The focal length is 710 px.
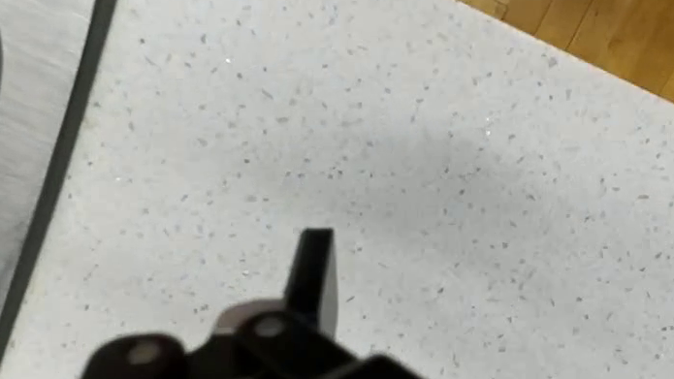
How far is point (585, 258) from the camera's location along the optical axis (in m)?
0.30

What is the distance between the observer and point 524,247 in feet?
1.00

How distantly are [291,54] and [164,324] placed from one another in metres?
0.13

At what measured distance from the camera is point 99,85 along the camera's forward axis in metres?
0.29

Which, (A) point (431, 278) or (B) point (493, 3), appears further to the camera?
(B) point (493, 3)

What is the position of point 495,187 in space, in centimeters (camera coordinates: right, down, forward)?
(6.7, -0.1, 29.7)

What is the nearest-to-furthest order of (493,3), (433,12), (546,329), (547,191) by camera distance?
(433,12), (547,191), (546,329), (493,3)

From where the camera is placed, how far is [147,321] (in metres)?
0.33

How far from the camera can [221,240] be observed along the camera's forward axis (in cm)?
31.1

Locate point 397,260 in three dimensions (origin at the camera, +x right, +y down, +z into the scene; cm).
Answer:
(2.7, 3.1, 30.9)

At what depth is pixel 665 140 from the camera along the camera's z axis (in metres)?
0.29

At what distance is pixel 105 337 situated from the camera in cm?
32.8

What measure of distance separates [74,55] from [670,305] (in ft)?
0.90

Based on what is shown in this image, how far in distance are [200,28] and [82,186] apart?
8.5cm

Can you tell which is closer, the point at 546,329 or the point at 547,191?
the point at 547,191

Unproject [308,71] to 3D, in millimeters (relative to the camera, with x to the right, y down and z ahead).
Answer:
(-11, -48, 286)

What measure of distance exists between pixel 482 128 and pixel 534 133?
0.02 m

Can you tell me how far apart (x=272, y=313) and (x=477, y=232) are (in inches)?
7.78

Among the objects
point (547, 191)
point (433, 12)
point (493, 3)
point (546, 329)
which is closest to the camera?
point (433, 12)

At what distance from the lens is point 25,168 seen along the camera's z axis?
301 mm

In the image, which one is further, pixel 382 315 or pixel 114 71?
pixel 382 315

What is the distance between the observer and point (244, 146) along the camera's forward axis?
29.7 centimetres

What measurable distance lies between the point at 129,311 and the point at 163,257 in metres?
0.03
